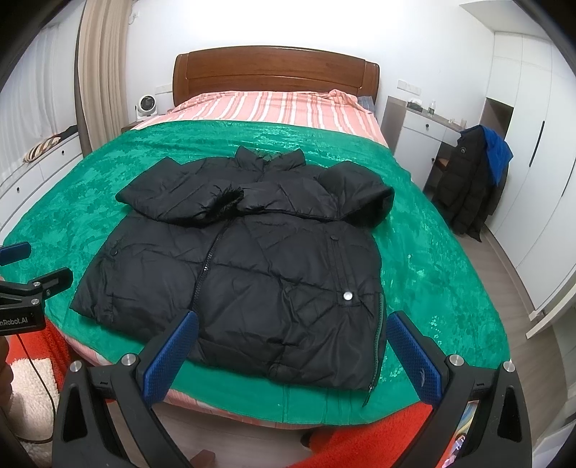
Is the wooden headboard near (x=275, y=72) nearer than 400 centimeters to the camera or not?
Yep.

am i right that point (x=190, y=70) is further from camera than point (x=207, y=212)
Yep.

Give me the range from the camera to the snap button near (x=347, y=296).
29.4 centimeters.

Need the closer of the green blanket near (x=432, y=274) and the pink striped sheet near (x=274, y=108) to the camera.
The green blanket.

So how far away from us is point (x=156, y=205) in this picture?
39.9 centimeters.

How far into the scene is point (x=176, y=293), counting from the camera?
26.5 centimeters.

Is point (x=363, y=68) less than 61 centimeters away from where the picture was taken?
Nope.

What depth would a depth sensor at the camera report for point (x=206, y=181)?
44.8 centimeters.

